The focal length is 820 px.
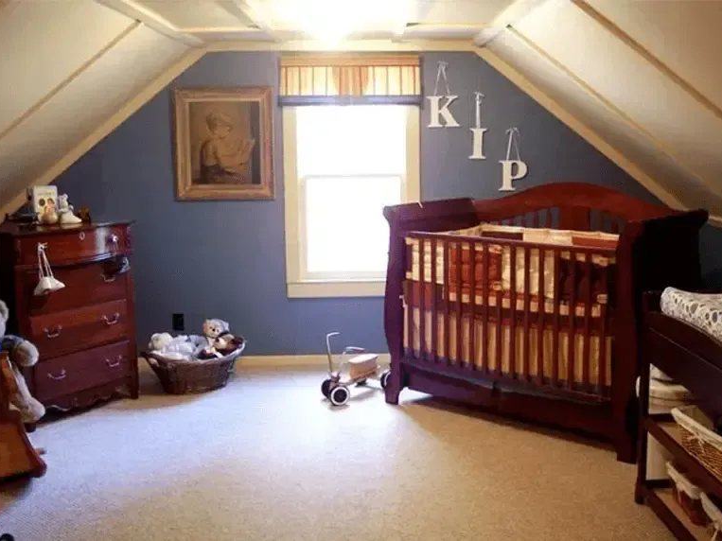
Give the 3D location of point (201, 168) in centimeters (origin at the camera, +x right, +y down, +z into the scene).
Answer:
(-90, -57, 462)

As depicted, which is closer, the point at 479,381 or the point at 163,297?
the point at 479,381

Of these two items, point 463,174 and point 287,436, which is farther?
point 463,174

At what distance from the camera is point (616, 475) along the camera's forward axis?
3.13m

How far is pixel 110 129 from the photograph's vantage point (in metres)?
4.59

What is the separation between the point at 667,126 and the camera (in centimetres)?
342

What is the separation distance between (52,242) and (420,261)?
67.0 inches

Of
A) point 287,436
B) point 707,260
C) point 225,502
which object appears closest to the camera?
point 225,502

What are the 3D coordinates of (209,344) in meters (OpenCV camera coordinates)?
(-0.82, 0.40, 4.42)

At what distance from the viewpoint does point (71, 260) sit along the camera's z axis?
3813mm

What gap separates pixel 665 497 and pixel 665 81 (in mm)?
1468

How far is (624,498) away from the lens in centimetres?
292

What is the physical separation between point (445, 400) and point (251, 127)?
185 cm

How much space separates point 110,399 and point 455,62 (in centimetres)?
259

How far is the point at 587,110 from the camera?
13.8ft

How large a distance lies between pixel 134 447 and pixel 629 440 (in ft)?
6.70

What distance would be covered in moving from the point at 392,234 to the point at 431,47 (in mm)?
1226

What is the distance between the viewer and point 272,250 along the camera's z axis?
4712 mm

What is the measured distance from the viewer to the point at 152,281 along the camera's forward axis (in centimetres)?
472

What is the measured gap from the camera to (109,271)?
4.05 meters

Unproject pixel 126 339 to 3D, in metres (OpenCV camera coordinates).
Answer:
(-1.18, 0.34, 4.12)

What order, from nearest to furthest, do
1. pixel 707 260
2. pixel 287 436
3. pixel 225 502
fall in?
pixel 225 502 → pixel 287 436 → pixel 707 260

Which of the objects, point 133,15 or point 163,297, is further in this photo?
point 163,297
